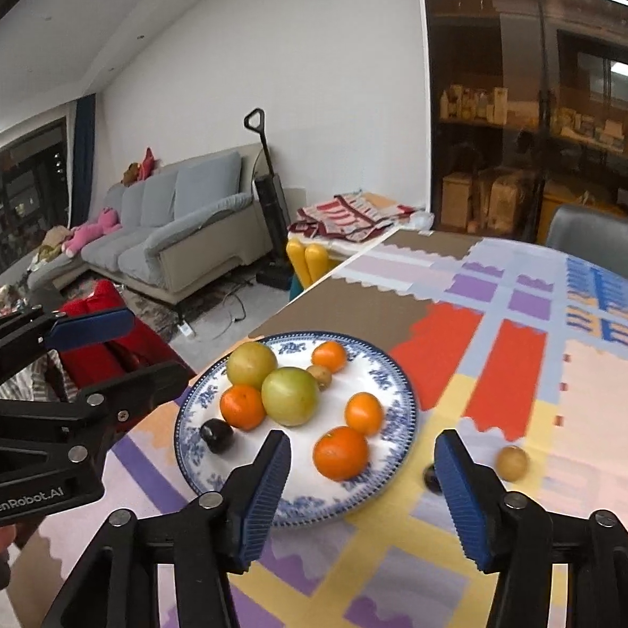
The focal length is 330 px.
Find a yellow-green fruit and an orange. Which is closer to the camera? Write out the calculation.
Yellow-green fruit: pixel (291, 391), depth ≈ 25.4 cm
Orange: pixel (341, 453), depth ≈ 21.7 cm
Compare the depths: 21.7 < 25.4
Closer to the camera: orange
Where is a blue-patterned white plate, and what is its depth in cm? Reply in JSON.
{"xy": [311, 497], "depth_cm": 21.5}
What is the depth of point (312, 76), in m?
1.312
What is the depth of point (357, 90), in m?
1.278
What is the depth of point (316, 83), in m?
1.332
